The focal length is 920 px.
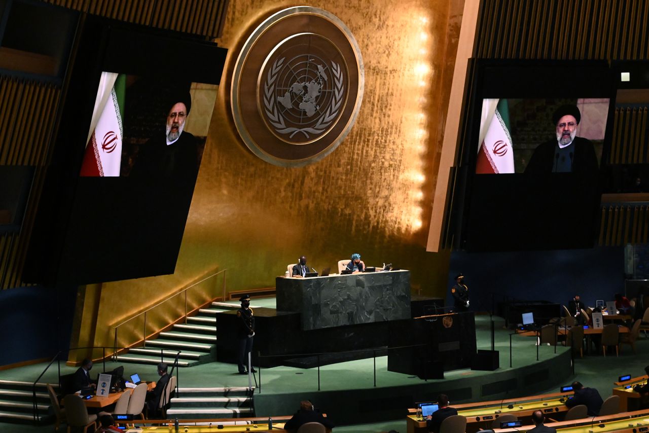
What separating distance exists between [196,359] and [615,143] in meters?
10.3

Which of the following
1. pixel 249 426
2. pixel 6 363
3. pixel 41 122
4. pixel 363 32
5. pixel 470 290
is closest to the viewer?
pixel 249 426

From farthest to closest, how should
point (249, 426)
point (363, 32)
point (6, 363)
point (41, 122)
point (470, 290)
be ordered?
1. point (470, 290)
2. point (363, 32)
3. point (6, 363)
4. point (41, 122)
5. point (249, 426)

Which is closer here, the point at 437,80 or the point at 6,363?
the point at 6,363

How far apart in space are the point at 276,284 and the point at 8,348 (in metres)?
4.91

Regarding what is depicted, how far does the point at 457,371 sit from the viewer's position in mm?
15969

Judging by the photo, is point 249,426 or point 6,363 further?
point 6,363

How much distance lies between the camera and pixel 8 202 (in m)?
14.7

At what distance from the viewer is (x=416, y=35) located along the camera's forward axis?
2012cm

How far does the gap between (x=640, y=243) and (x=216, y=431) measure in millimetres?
15606

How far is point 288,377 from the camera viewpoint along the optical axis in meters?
15.4

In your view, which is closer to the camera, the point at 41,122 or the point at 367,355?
the point at 41,122

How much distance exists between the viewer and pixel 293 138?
19.4 meters

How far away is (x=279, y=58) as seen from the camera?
60.6ft

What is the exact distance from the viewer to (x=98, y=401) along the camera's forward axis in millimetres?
13258

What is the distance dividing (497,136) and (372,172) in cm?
321

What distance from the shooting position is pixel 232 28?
17750 mm

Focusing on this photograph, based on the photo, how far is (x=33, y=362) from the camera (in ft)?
55.4

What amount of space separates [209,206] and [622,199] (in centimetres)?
1000

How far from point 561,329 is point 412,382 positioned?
18.4 feet

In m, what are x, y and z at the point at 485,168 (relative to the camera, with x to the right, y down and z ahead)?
(3.28, -0.98, 18.73)

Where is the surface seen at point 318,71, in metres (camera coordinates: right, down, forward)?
(-0.13, -3.02, 19.20)

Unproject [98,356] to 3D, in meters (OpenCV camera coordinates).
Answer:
(-4.14, 2.56, 16.88)
